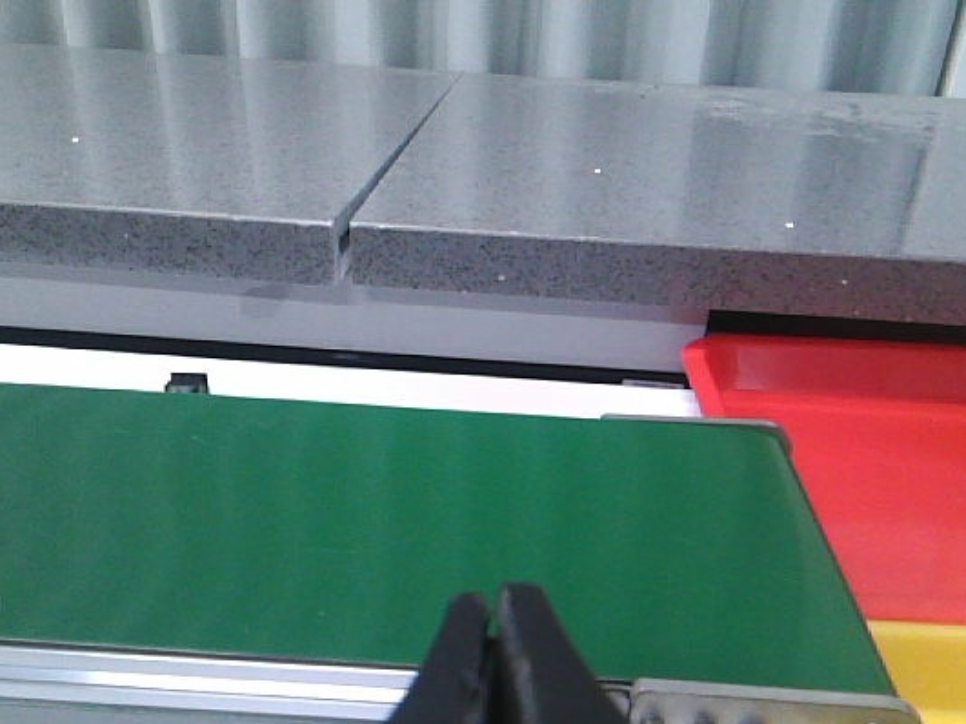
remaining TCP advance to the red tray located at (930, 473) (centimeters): 34
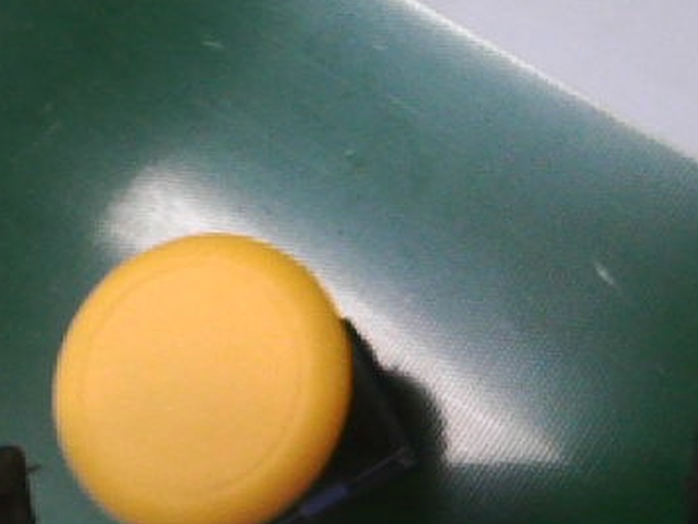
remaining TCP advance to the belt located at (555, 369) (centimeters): 7
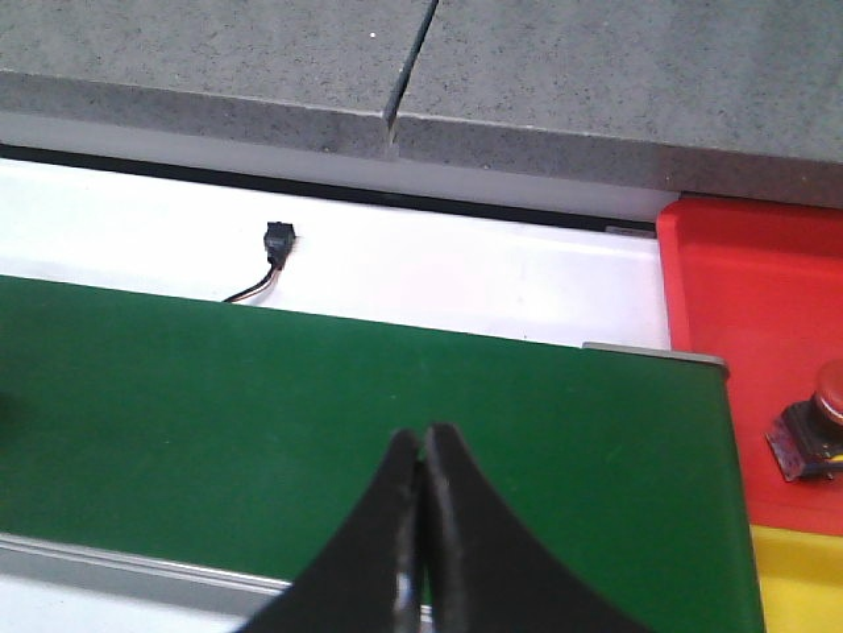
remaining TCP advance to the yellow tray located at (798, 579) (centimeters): 18
